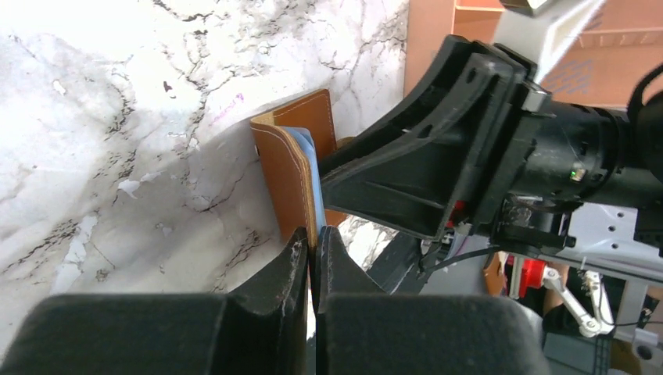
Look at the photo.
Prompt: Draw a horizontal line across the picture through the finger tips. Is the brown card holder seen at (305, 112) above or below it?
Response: Above.

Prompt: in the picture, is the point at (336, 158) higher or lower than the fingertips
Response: Higher.

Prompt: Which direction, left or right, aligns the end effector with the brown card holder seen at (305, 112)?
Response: Left.

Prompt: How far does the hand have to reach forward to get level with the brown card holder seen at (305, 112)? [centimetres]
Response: Approx. 9.7 centimetres.

